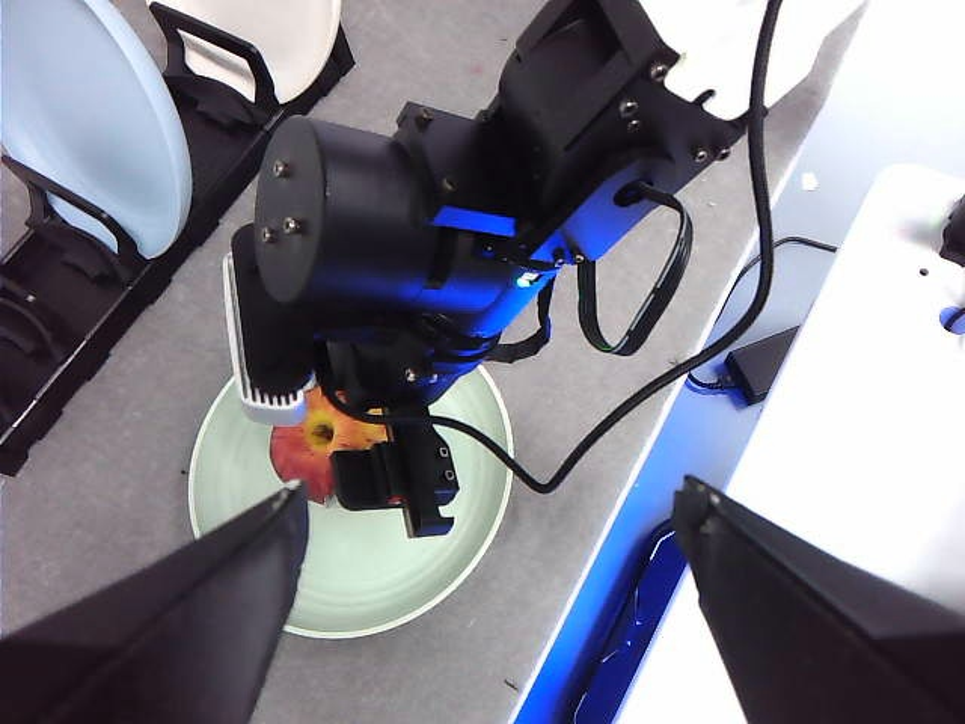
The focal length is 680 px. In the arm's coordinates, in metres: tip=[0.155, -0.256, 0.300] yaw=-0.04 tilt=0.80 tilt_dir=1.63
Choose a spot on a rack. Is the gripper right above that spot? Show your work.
Rack: pixel (61, 347)
Going straight down, the gripper lands at: (549, 622)
Offset right in the picture ≈ -0.323 m
Offset up in the picture ≈ 0.177 m
Picture right, in the arm's axes = (cos(yaw), sin(yaw)) = (cos(-0.04), sin(-0.04)) = (0.999, -0.040)
Picture up, in the arm's axes = (-sin(yaw), cos(yaw)) = (0.040, 0.999)
Move = offset right × picture right + offset up × picture up = -0.323 × (0.999, -0.040) + 0.177 × (0.040, 0.999) = (-0.316, 0.190) m
Goal = tip + move = (0.155, -0.256) + (-0.316, 0.190) = (-0.161, -0.066) m
Distance to move = √((-0.316)² + 0.190²) = 0.369 m
Lined up (within 0.02 m)? 0.369 ≥ 0.02, so no
